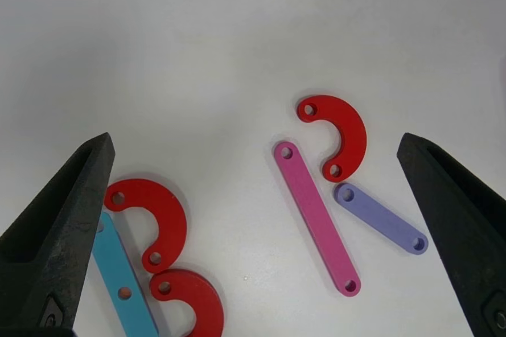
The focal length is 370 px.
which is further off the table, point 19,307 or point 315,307 Point 19,307
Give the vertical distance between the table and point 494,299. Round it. Approx. 20 cm
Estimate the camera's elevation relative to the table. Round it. Approx. 28 cm
